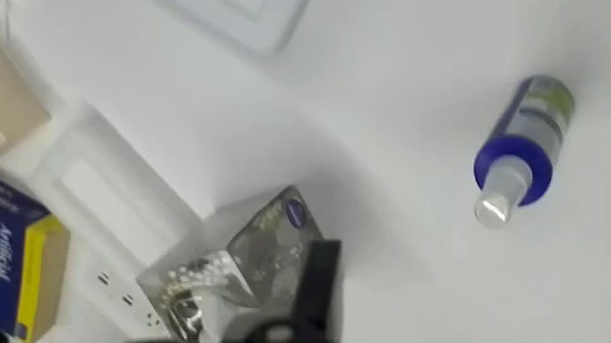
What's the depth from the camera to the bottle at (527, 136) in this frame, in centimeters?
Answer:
43.4
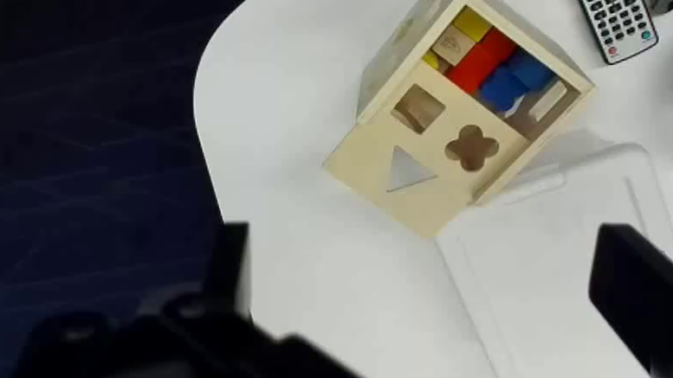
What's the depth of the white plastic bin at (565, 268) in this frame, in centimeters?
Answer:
63.2
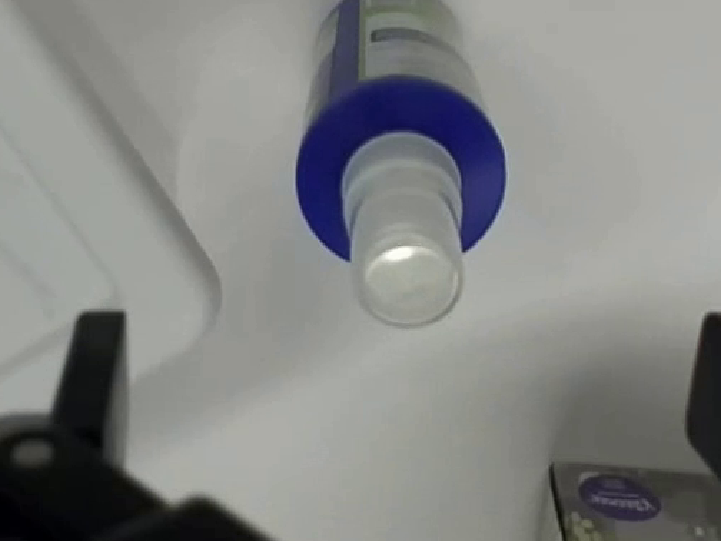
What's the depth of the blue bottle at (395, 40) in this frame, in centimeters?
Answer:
29.1
